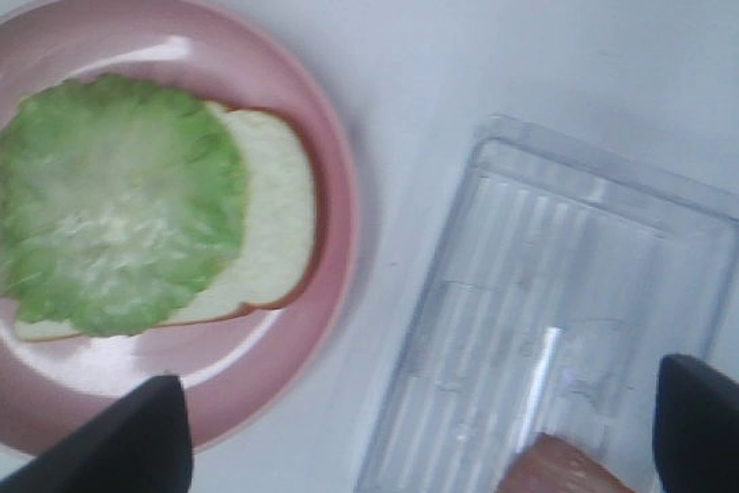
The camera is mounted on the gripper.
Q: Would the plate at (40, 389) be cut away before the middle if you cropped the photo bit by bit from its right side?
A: no
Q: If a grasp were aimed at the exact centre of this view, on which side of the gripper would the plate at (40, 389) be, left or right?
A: left
